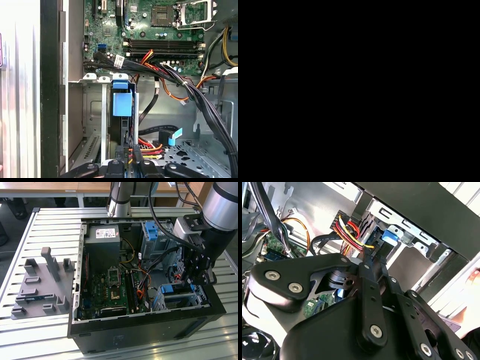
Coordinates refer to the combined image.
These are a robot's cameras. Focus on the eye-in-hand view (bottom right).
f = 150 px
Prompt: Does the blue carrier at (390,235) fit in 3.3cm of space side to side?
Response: Yep.

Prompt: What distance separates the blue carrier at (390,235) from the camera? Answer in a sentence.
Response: Seen from the camera, the blue carrier at (390,235) lies at a depth of 15.5cm.

